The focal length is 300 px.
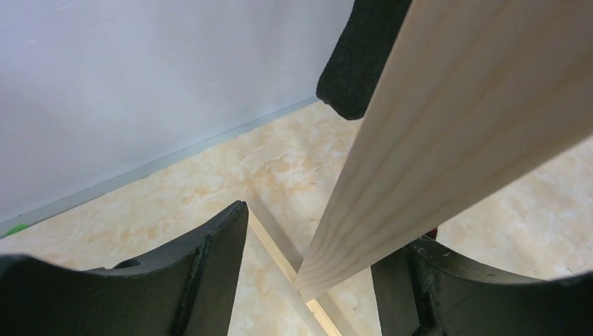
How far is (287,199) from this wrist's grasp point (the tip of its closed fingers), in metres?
0.29

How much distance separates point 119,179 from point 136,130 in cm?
9.5

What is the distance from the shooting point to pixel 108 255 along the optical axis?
15.77 inches

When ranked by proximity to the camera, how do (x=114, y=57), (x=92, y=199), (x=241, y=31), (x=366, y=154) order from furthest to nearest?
1. (x=92, y=199)
2. (x=241, y=31)
3. (x=114, y=57)
4. (x=366, y=154)

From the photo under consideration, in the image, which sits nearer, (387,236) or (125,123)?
(387,236)

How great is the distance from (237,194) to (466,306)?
408 mm

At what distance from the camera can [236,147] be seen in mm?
478

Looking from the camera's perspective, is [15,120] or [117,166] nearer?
[15,120]

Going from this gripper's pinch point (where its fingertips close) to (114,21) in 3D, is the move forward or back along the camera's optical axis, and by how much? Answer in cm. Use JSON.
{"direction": "forward", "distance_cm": 14.6}

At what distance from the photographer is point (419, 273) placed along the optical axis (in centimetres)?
7.1

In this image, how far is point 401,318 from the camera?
0.08m

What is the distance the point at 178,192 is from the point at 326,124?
0.25 metres

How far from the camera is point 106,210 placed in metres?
0.43

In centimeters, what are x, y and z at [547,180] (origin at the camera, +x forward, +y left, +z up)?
(45.0, -37.2, -1.9)

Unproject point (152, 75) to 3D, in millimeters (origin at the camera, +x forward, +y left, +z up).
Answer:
(362, 180, 111)

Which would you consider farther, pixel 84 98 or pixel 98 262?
pixel 98 262

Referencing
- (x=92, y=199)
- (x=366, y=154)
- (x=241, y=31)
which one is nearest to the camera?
(x=366, y=154)

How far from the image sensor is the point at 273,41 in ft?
1.33

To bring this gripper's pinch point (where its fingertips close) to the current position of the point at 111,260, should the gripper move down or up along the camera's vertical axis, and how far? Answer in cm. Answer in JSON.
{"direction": "down", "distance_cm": 10.4}

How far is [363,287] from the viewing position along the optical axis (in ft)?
1.26

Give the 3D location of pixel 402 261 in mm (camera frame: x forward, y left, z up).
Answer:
(82, -27, -25)

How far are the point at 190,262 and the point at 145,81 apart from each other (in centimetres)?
35.4

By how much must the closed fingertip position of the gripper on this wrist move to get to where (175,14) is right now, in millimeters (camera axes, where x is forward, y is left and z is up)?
(169, 133, 183)

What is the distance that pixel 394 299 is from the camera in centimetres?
8.8

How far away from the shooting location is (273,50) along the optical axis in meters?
0.42

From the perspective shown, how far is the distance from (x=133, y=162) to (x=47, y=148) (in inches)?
4.18

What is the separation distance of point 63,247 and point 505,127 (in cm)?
51.8
